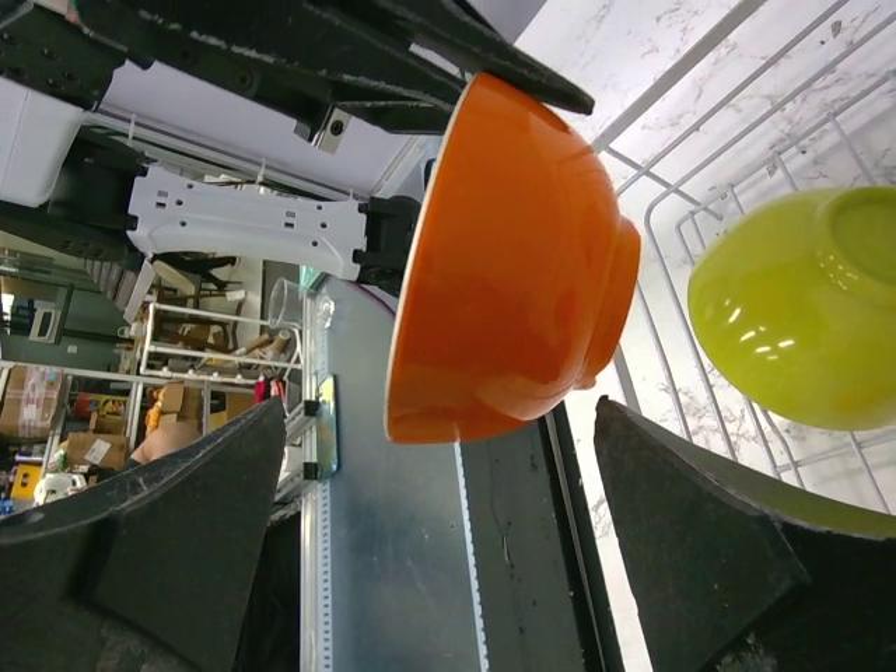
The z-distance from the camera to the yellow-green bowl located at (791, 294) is 21.5 cm.
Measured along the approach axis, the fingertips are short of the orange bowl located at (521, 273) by 1.4 cm.
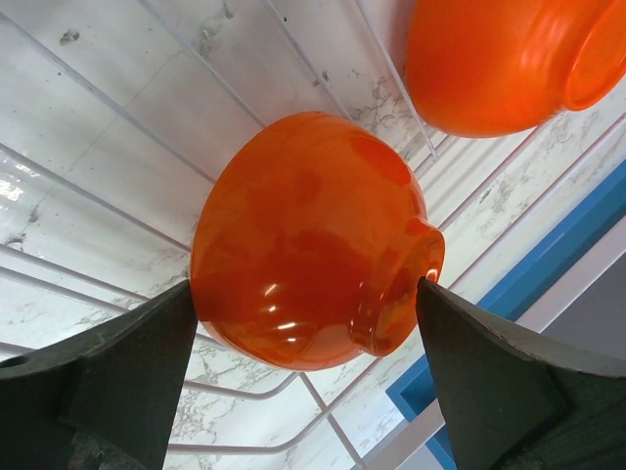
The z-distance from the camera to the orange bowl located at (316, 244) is 12.3 cm.
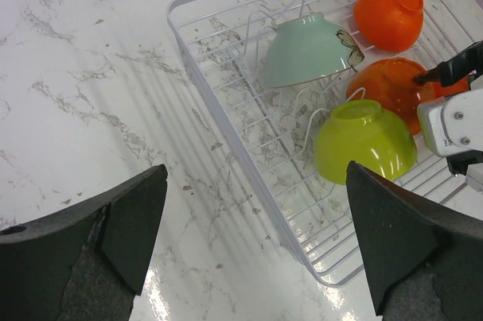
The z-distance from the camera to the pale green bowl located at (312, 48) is 32.2 cm.
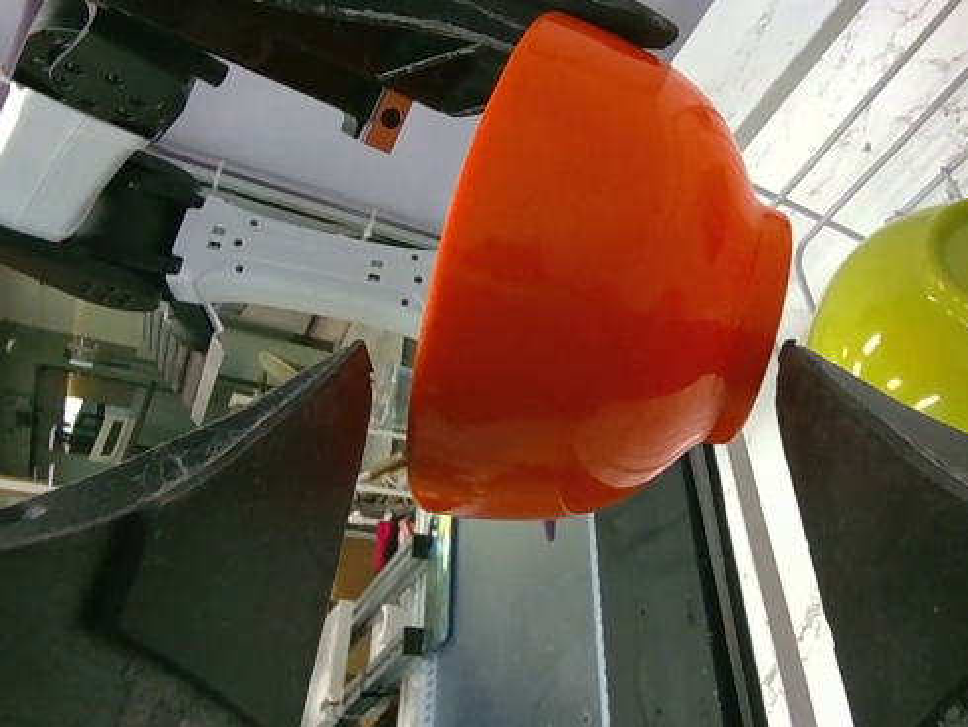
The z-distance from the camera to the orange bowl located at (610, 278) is 12.5 cm.
